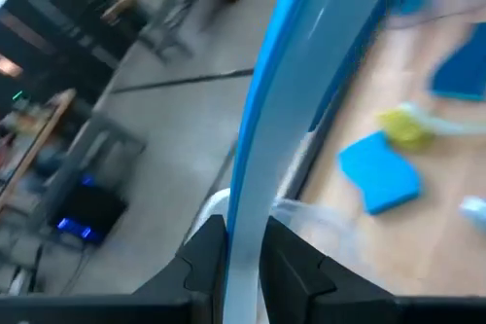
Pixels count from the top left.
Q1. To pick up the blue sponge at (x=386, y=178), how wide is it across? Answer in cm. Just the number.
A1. 6.2

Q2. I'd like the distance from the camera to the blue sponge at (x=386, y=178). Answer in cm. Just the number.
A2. 38.3

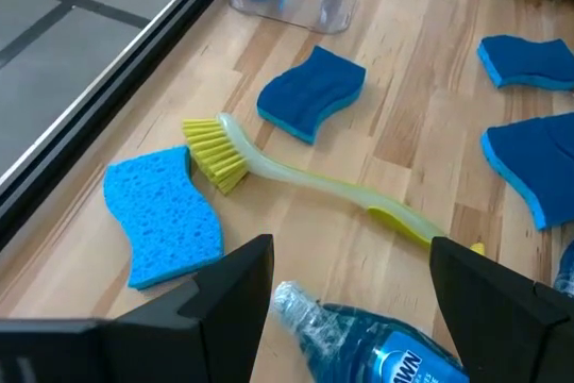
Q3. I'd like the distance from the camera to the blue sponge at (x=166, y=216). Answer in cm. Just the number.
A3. 26.1

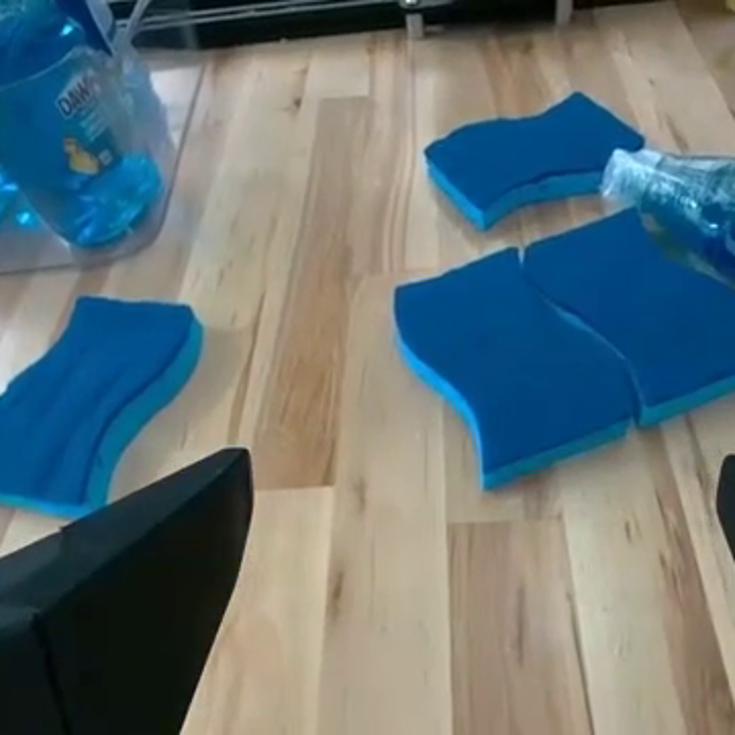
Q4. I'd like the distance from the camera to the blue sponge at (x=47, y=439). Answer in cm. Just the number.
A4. 27.3

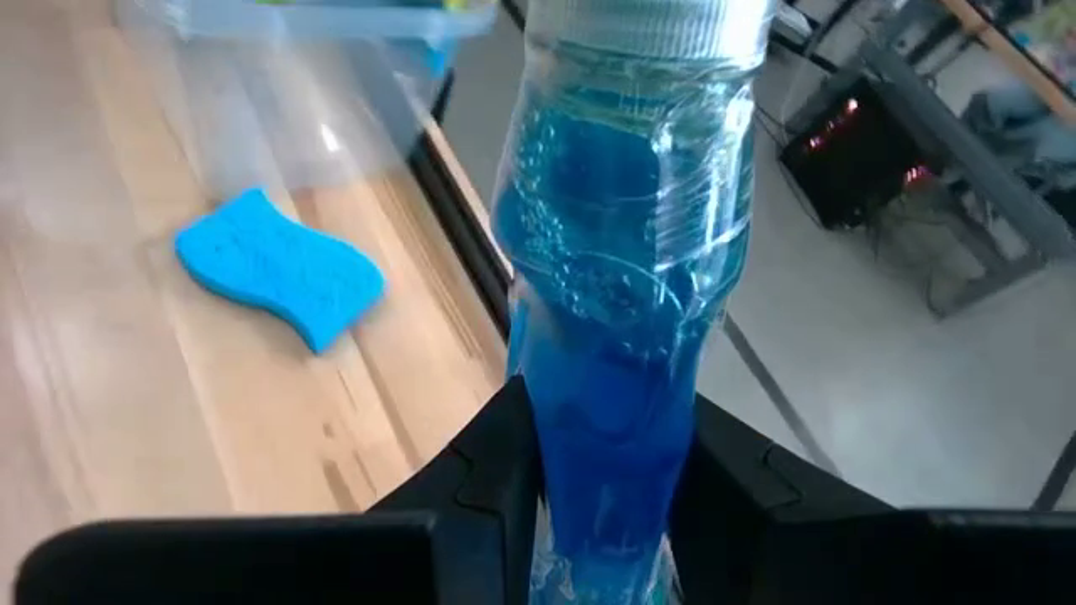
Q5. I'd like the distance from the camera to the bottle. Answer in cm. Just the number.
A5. 7.2

